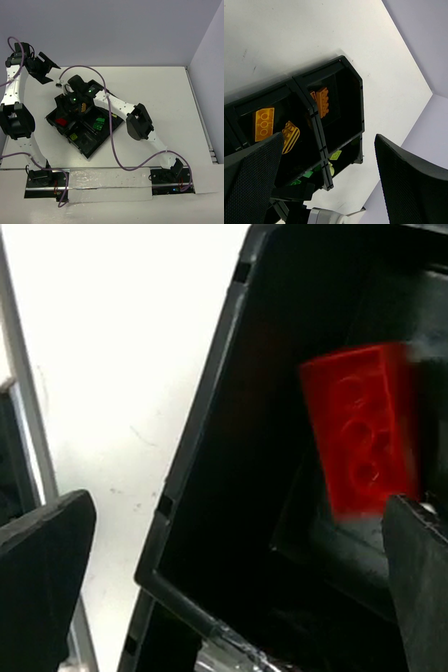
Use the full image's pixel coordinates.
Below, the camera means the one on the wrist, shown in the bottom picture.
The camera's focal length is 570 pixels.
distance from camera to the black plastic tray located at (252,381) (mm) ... 214
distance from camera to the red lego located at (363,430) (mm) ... 214
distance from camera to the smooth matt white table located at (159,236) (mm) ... 333
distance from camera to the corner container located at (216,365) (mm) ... 200
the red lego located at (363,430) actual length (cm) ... 6
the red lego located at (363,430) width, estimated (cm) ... 4
